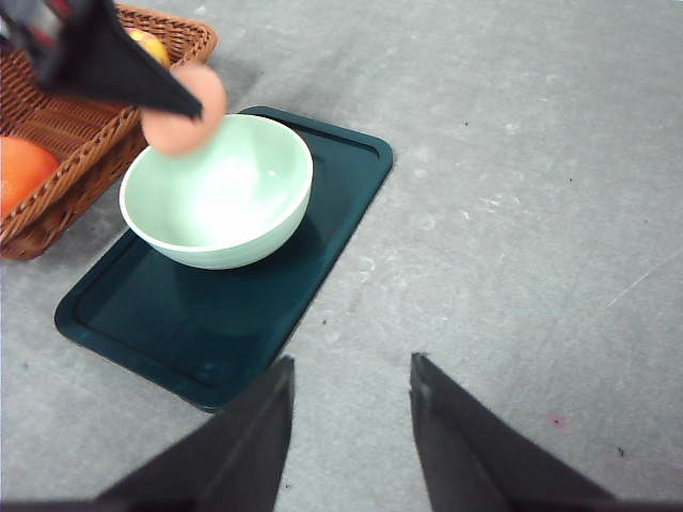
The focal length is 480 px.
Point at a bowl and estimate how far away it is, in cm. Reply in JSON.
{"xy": [217, 207], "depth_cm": 38.5}
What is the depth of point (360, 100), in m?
0.483
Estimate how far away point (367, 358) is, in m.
0.322
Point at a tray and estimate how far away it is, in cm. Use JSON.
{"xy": [197, 331], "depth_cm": 33.6}
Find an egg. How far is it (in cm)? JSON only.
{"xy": [174, 133], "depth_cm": 30.1}
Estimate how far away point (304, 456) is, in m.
0.288
